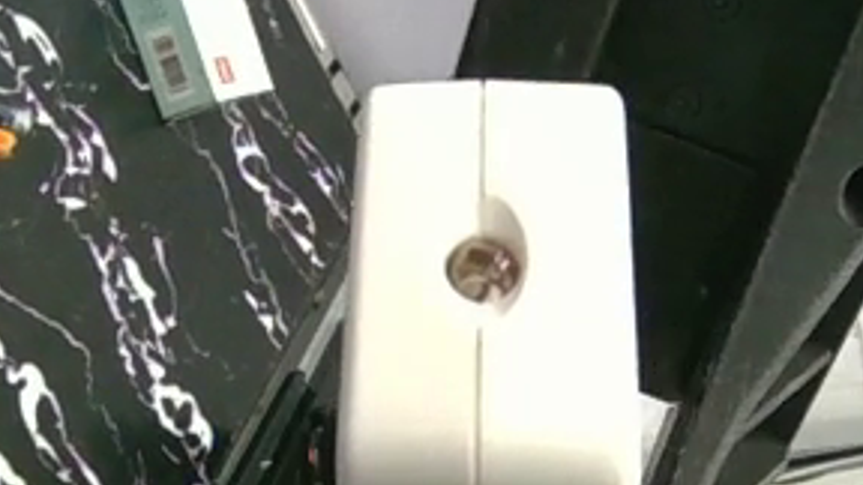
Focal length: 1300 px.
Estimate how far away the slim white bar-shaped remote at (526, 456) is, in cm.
8.7
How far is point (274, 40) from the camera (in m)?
0.718
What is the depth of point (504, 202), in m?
0.092
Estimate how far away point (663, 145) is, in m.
0.206
